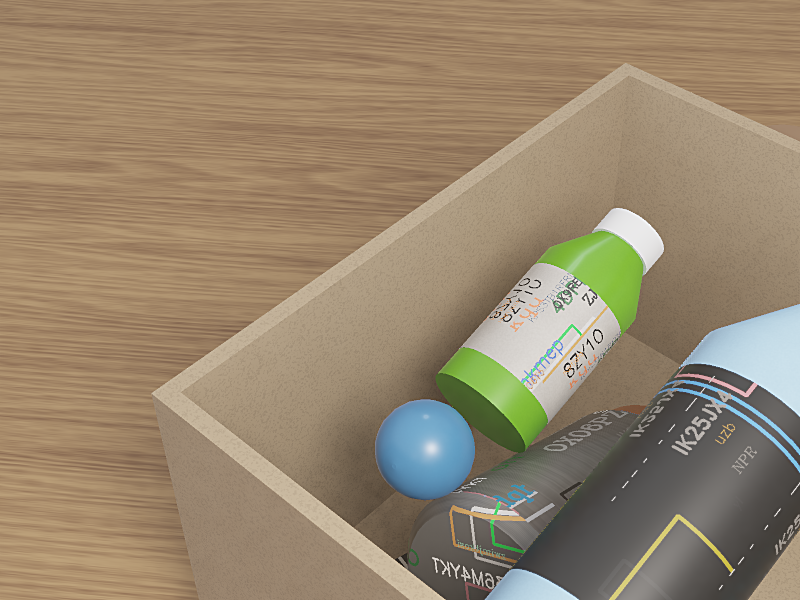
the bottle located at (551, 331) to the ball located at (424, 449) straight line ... 0.08 m
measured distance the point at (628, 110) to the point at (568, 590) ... 0.30 m
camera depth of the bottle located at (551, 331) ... 0.53 m
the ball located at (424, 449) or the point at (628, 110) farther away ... the point at (628, 110)
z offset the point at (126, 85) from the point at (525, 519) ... 0.45 m
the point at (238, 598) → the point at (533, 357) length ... 0.16 m
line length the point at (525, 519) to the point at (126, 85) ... 0.57 m
